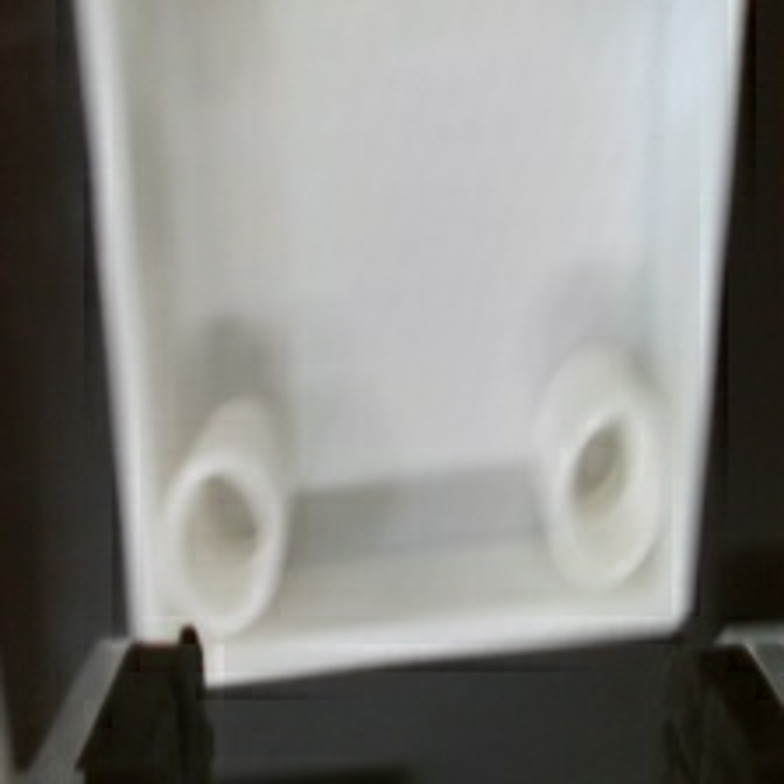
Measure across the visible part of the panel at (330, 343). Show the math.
Actual size ~ 19.8 cm
Opposite edges: (110, 343), (712, 343)
Size in the image = 712 - 110 = 602 px
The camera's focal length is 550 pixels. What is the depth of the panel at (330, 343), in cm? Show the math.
Depth = focal length * actual size / size in the image = 550 * 19.8 / 602 = 18.1 cm
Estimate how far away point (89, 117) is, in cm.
16.6
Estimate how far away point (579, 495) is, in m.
0.199
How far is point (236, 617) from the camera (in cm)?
19.3
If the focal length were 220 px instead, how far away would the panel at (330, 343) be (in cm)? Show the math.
Depth = focal length * actual size / size in the image = 220 * 19.8 / 602 = 7.2 cm
